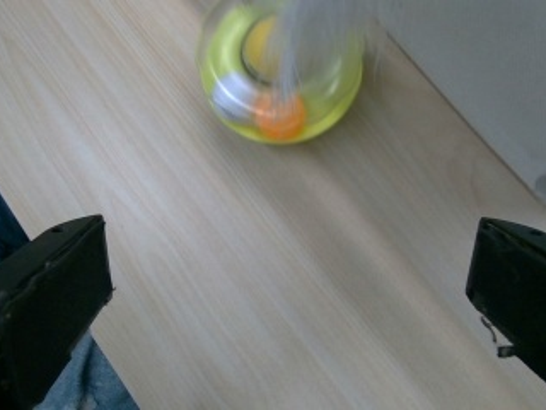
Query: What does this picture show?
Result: Two black gripper fingers frame a light wood-grain surface, with a yellow-green round container holding colored balls near the top and a bit of blue fabric at the lower left.
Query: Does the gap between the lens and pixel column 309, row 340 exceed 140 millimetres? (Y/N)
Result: Y
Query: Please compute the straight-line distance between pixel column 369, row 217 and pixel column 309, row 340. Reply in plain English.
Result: As the crow flies, pixel column 369, row 217 to pixel column 309, row 340 is 81 millimetres.
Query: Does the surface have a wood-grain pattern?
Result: Yes, it does.
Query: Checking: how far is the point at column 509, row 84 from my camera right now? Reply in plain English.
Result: The point at column 509, row 84 appears at a camera distance of 223 millimetres.
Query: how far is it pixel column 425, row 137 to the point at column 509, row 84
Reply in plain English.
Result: The distance from pixel column 425, row 137 to the point at column 509, row 84 is 56 millimetres.
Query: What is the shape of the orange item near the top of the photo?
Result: Round, like a ball
